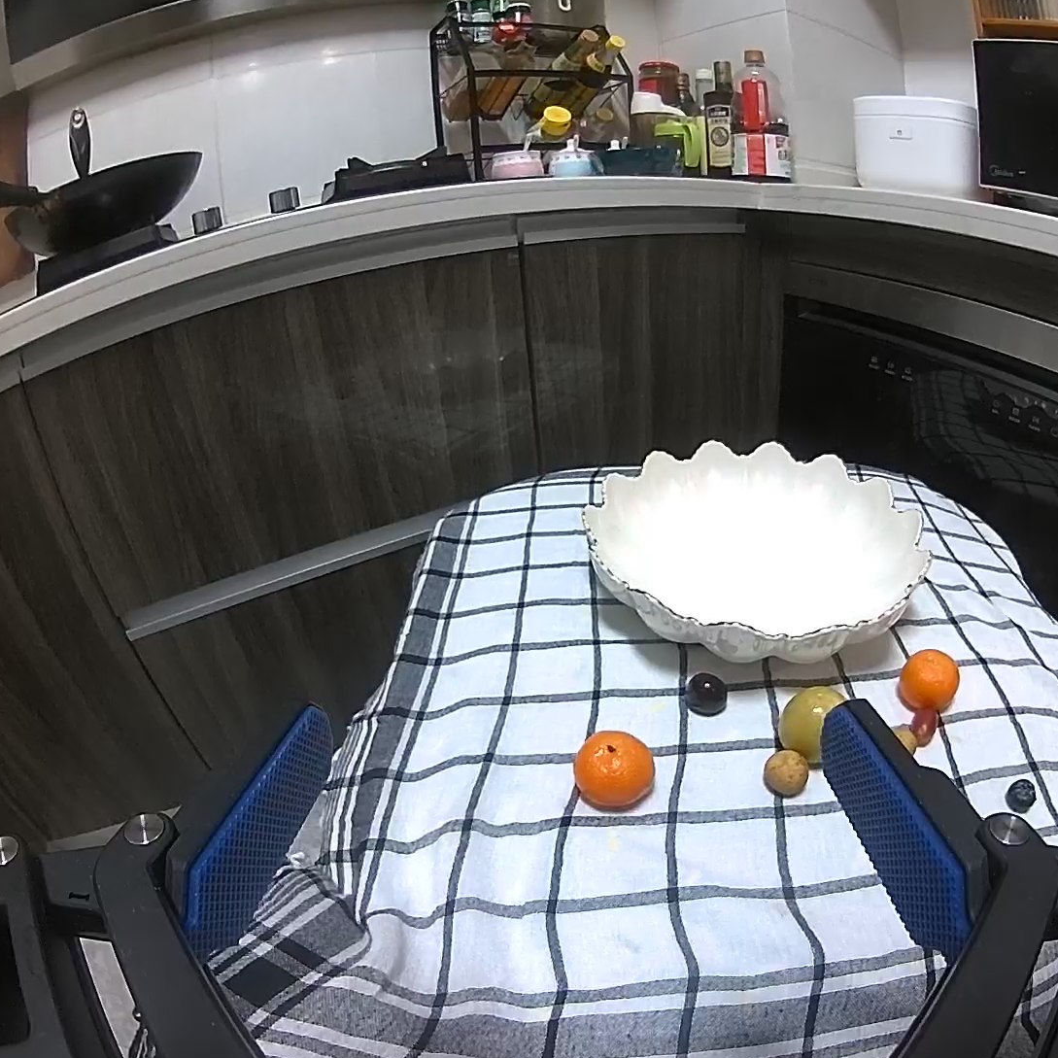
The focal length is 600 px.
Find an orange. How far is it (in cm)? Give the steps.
Pixel: (612, 769)
Edge pixels: (574, 769), (654, 769)
Apparent size = 654 - 574 = 80 px
Real size ≈ 4.5 cm
Distance = focal length * real size / apparent size = 600 * 4.5 / 80 = 33.8 cm
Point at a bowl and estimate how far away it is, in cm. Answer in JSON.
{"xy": [764, 554], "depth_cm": 52.7}
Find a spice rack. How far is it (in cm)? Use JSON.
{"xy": [477, 93], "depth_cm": 85.1}
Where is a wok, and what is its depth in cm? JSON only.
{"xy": [121, 199], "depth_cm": 49.9}
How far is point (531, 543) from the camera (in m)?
0.567
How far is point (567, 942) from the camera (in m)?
0.246
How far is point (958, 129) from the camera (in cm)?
60.9
